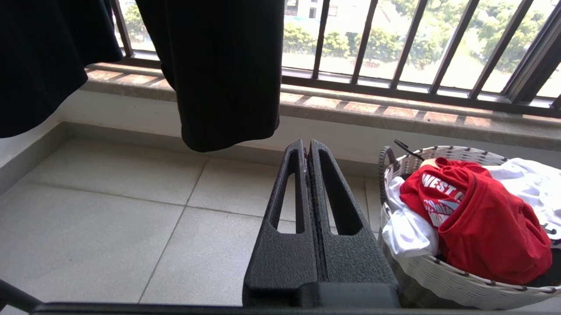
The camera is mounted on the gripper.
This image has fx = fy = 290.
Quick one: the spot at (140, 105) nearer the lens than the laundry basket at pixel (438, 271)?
no
